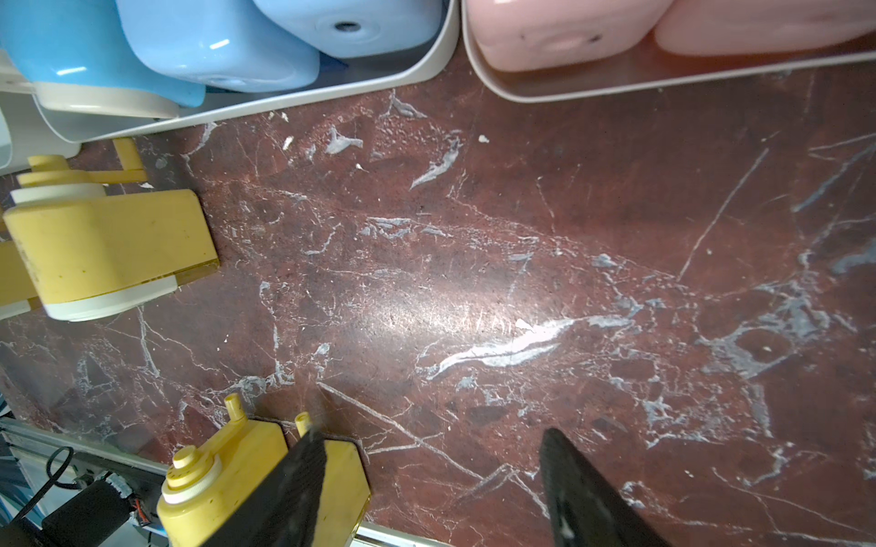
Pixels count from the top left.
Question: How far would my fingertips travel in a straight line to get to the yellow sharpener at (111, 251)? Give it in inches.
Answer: 8.5 in

